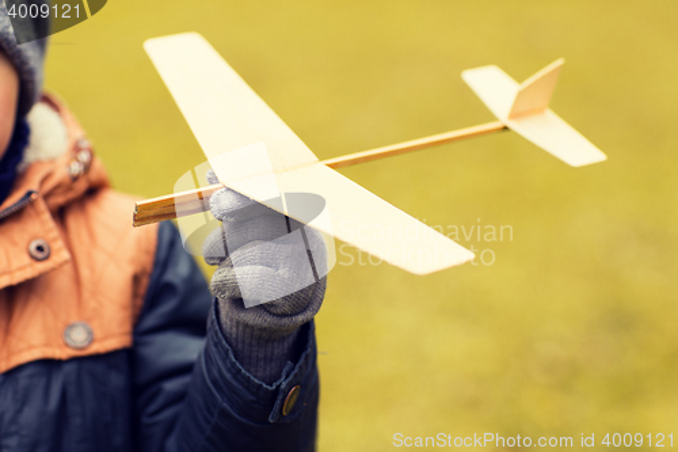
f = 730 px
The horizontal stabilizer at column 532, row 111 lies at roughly 55 cm from the camera.
